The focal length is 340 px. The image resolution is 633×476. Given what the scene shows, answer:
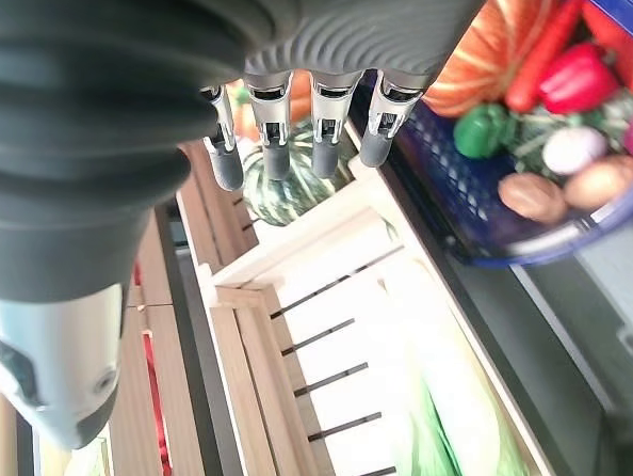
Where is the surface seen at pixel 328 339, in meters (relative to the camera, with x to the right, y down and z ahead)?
(0.020, 0.172, 0.561)

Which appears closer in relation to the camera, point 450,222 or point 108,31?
point 108,31

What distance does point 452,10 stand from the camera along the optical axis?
2.84 inches

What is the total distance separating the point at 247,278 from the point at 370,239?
0.22 metres

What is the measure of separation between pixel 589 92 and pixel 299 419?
623 mm

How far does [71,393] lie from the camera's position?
63mm

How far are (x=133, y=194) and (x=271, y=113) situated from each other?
0.10 metres

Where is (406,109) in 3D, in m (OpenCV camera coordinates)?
(0.037, -0.053, 0.146)

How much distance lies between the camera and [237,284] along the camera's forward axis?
0.58m

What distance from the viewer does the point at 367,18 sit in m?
0.07

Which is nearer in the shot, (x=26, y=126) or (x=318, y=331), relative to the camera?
(x=26, y=126)

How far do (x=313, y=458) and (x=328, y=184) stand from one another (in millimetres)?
436

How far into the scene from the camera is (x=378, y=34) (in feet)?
0.25

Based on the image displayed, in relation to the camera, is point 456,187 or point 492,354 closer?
point 492,354

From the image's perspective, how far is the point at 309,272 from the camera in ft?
1.92

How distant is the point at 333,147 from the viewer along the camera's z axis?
0.18 metres

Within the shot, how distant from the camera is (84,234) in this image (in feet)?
0.17

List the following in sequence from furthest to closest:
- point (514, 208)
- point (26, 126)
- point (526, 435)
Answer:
point (514, 208)
point (526, 435)
point (26, 126)

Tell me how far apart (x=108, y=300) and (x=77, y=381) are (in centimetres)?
1.8

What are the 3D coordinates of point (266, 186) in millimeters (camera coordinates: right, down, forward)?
(-77, -79, 521)

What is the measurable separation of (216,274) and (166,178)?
51.6 centimetres

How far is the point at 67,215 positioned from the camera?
0.158 ft

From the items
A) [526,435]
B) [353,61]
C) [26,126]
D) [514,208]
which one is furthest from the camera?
[514,208]
